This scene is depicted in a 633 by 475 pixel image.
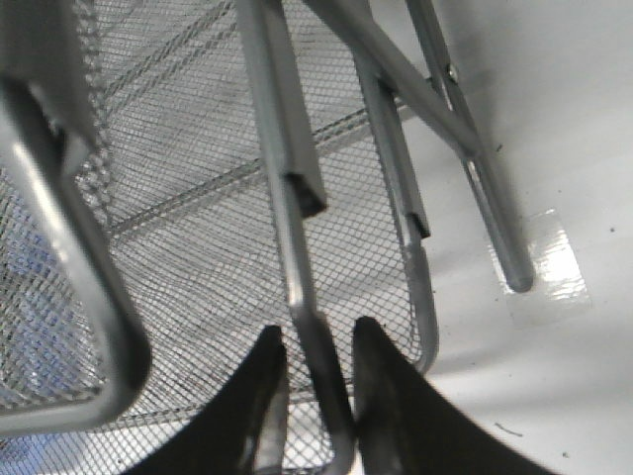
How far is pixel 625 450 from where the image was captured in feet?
0.578

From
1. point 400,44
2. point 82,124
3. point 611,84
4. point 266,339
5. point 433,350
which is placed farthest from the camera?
point 400,44

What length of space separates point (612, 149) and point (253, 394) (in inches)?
6.76

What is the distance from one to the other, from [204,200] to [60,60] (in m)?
0.241

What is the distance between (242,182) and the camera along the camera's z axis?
281mm

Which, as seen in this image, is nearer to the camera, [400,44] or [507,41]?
[507,41]

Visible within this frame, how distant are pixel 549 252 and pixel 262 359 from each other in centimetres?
14.6

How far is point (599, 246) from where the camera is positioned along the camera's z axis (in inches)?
7.33

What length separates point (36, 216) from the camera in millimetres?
62

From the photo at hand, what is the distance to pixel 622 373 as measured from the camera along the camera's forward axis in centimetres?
17.9

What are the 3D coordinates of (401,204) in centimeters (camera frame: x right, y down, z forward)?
(2.7, -0.7, 15.2)

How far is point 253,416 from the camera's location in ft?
0.247

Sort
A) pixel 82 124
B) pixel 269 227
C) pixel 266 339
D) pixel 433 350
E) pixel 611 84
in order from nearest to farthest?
pixel 82 124 < pixel 266 339 < pixel 433 350 < pixel 611 84 < pixel 269 227

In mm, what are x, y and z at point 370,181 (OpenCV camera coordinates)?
(28, -22, 242)

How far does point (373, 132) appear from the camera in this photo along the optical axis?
6.38 inches

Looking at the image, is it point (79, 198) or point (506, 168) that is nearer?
point (79, 198)

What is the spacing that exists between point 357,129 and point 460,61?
5.6 cm

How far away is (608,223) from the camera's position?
0.608 feet

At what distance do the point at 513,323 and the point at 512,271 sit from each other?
0.022 m

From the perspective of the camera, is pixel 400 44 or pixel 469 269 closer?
pixel 469 269

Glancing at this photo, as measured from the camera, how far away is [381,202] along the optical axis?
24.0 centimetres

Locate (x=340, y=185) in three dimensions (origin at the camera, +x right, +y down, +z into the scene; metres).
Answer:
(0.014, -0.021, 0.249)

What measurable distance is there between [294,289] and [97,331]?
40mm
